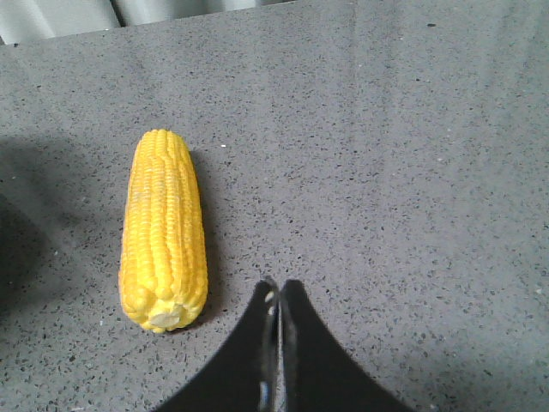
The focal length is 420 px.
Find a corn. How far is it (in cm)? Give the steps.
Pixel: (163, 276)
Opposite edges: (123, 231), (202, 231)
Apparent span = 202 - 123 = 79 px
True span ≈ 4.7 cm
Distance = focal length · true span / apparent span = 420 · 4.7 / 79 = 25.0 cm
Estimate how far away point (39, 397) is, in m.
0.240
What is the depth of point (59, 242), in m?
0.315
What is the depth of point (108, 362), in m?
0.250
